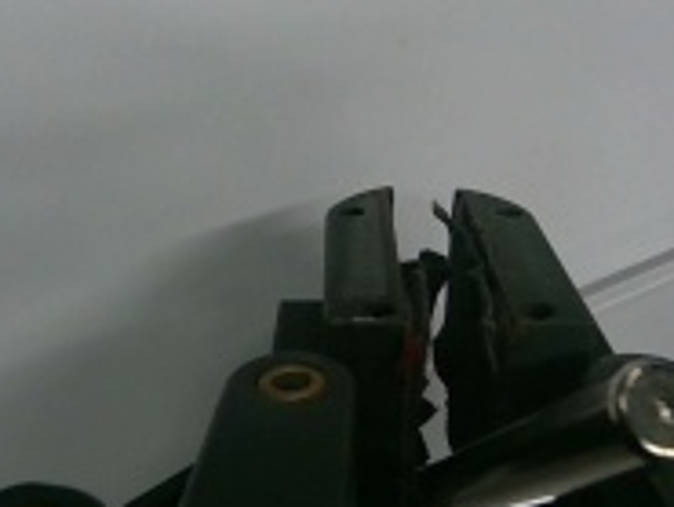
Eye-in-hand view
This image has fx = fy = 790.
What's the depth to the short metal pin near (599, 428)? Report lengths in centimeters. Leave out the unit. 6.6
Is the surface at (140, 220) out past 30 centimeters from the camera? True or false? False.
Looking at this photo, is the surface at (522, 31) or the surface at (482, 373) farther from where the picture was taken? surface at (522, 31)
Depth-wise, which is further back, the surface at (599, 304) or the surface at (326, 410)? surface at (599, 304)
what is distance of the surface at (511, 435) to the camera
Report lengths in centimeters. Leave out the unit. 7.5
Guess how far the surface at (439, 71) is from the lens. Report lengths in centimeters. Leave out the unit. 13.9
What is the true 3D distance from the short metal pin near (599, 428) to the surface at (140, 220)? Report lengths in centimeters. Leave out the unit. 7.3
